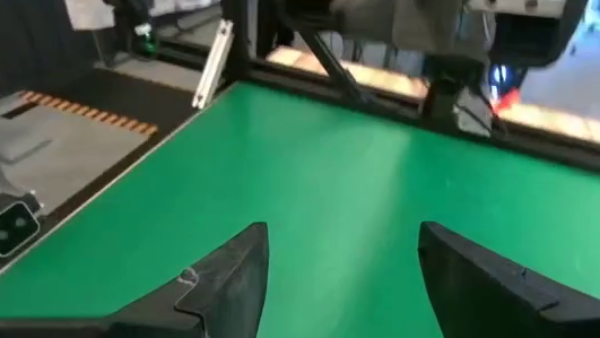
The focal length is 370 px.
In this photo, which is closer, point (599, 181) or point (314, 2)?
point (314, 2)

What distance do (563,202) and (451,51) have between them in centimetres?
37.9

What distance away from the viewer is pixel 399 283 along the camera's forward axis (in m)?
0.364

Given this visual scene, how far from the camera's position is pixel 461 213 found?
0.447 meters

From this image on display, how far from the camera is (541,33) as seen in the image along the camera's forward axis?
194 mm

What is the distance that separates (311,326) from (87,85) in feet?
8.821

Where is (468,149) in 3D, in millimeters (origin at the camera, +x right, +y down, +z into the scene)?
(259, -30, 555)

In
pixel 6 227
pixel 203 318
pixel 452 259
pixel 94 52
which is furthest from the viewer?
pixel 94 52

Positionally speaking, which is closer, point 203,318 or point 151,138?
point 203,318

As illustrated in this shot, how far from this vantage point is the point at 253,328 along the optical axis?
0.286 feet

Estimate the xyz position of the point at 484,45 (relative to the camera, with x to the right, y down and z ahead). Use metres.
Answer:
(0.105, -0.070, 0.206)

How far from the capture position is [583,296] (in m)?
0.061

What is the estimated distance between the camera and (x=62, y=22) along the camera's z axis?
244.8 centimetres

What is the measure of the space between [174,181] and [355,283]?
255 mm

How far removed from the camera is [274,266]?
14.77 inches

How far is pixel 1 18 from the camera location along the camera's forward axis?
7.032 feet

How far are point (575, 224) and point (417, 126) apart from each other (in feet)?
0.844

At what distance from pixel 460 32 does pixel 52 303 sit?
0.389 meters

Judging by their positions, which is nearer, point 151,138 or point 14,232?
point 14,232

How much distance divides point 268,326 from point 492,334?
0.937 ft

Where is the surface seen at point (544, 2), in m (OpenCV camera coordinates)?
(0.124, -0.084, 0.181)

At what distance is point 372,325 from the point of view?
1.079 feet

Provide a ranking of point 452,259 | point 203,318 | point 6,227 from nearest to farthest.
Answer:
point 203,318 < point 452,259 < point 6,227
